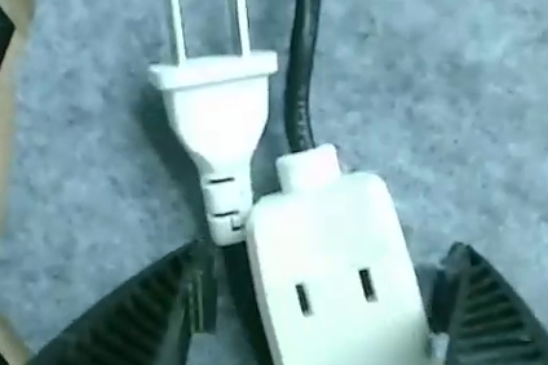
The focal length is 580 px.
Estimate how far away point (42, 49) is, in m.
0.12
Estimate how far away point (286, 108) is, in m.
0.12
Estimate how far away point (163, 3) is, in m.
0.12
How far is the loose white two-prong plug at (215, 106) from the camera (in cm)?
11.3
